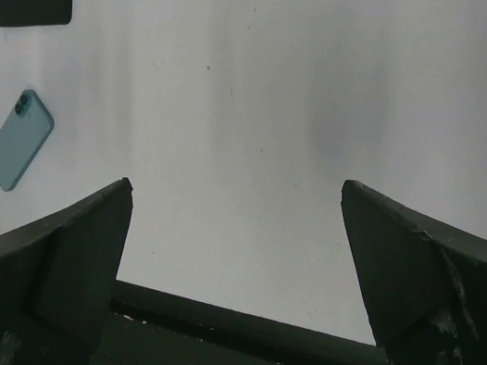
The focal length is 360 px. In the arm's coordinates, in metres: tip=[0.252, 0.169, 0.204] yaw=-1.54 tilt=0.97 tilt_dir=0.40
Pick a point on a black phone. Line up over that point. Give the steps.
Black phone: at (43, 3)
Where the gripper would land: (338, 163)
Error right in the image: about -0.363 m
Error up in the image: about 0.197 m
Image right, in the arm's axes = (cos(yaw), sin(yaw)) = (cos(-1.54), sin(-1.54)) = (0.031, -1.000)
Image up, in the arm's axes = (-sin(yaw), cos(yaw)) = (1.000, 0.031)
Move = error right * image right + error up * image up = -0.363 * (0.031, -1.000) + 0.197 * (1.000, 0.031) = (0.186, 0.369) m
Target = tip + move = (0.252, 0.169) + (0.186, 0.369) = (0.438, 0.538) m
Length of the move = sqrt(0.186^2 + 0.369^2) = 0.413 m
Lined up before the move (within 0.02 m)? 0.413 >= 0.02, so no
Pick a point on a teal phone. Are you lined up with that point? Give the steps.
Teal phone: at (28, 126)
Where the gripper would land: (338, 163)
Error right in the image: about -0.411 m
Error up in the image: about 0.042 m
Image right, in the arm's axes = (cos(yaw), sin(yaw)) = (cos(-1.54), sin(-1.54)) = (0.031, -1.000)
Image up, in the arm's axes = (-sin(yaw), cos(yaw)) = (1.000, 0.031)
Move = error right * image right + error up * image up = -0.411 * (0.031, -1.000) + 0.042 * (1.000, 0.031) = (0.029, 0.412) m
Target = tip + move = (0.252, 0.169) + (0.029, 0.412) = (0.281, 0.581) m
Length of the move = sqrt(0.029^2 + 0.412^2) = 0.413 m
Lined up (within 0.02 m)? 0.413 >= 0.02, so no
